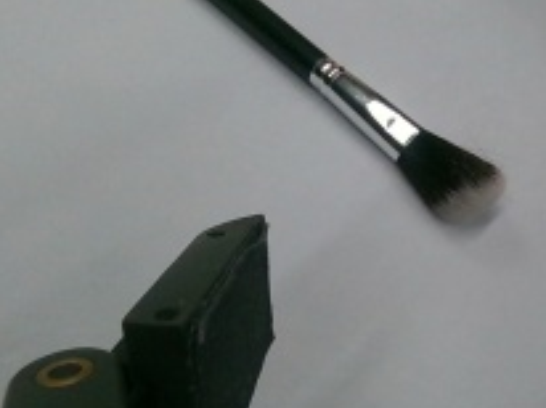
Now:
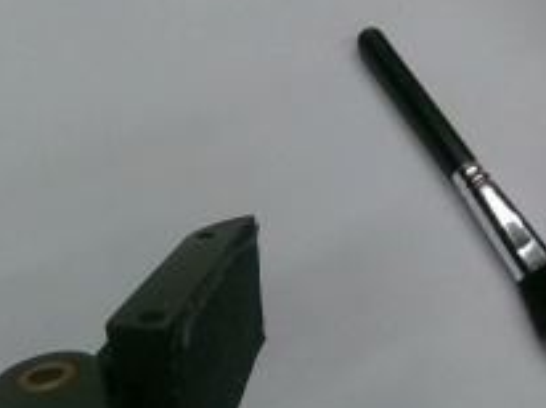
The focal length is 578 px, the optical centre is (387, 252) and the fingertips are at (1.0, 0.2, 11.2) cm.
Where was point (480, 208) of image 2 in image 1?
[346, 104]
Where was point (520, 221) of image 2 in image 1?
[382, 102]
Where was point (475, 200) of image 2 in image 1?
[338, 95]
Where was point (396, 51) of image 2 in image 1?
out of view
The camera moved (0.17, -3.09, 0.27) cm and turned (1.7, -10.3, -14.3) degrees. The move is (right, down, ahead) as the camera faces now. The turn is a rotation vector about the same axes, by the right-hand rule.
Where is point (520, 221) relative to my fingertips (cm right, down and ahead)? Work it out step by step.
Same point in image 1: (382, 102)
Lens distortion: small
With the camera's turn undone = (382, 102) rotated by (-1.7, 10.3, 14.3) degrees = (521, 134)
Shift in y = 134 - 221 = -87 px
Pixels from centre = 134 - 252 = -118 px
Depth = (focal length · move down - pixels from centre · move ahead) / shift = (578 · (-3.09) - (-118) · 0.27) / (-87) = (-1786.02 - (-31.86)) / (-87) = -1754.16 / (-87) = 20.2 cm
Right of the camera = (x - centre x) · depth / focal length = (520 - 387) · 20.2 / 578 = 4.6 cm
Down from the camera = (y - centre y) · depth / focal length = (221 - 252) · 20.2 / 578 = -1.1 cm
Offset = (right, down, depth) - fingertips = (4.6, -1.1, 20.2) - (1.0, 0.2, 11.2) = (3.6, -1.3, 9.0) cm
Between the fingers? no
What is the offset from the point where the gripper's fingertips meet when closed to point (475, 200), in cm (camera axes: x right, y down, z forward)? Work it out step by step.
Same point in image 1: (338, 95)
Lens distortion: small
With the camera's turn undone = (338, 95) rotated by (-1.7, 10.3, 14.3) degrees = (479, 118)
Shift in y = 118 - 200 = -82 px
Pixels from centre = 118 - 252 = -134 px
Depth = (focal length · move down - pixels from centre · move ahead) / shift = (578 · (-3.09) - (-134) · 0.27) / (-82) = (-1786.02 - (-36.18)) / (-82) = -1749.84 / (-82) = 21.3 cm
Right of the camera = (x - centre x) · depth / focal length = (475 - 387) · 21.3 / 578 = 3.2 cm
Down from the camera = (y - centre y) · depth / focal length = (200 - 252) · 21.3 / 578 = -1.9 cm
Offset = (right, down, depth) - fingertips = (3.2, -1.9, 21.3) - (1.0, 0.2, 11.2) = (2.2, -2.1, 10.1) cm
Between the fingers? no
